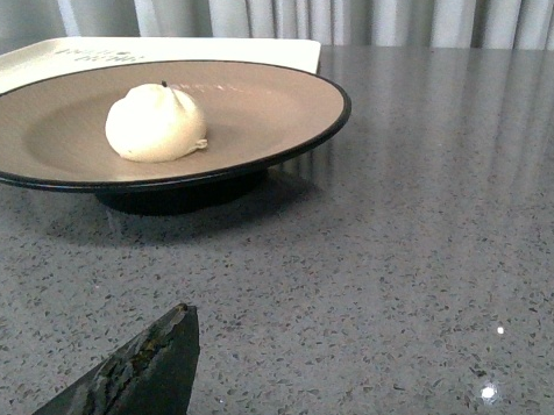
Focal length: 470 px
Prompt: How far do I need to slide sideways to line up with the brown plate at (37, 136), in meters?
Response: left by 0.192 m

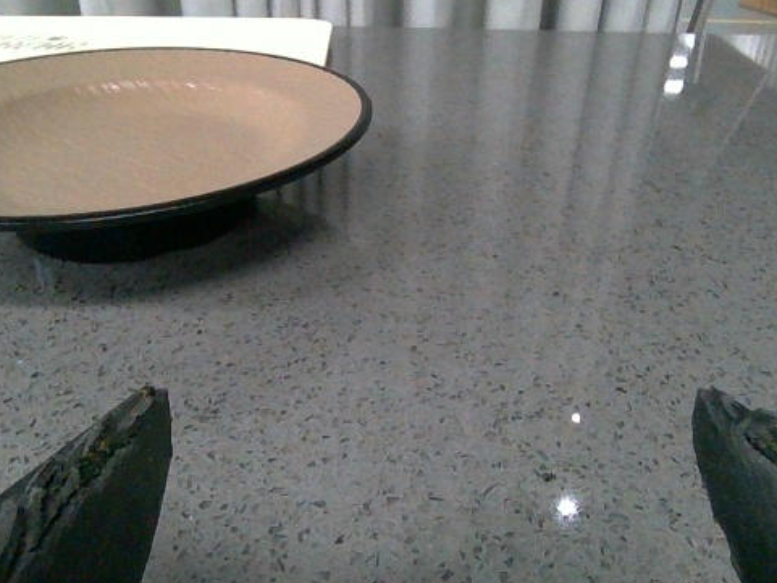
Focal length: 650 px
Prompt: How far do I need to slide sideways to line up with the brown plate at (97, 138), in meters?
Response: left by 0.148 m

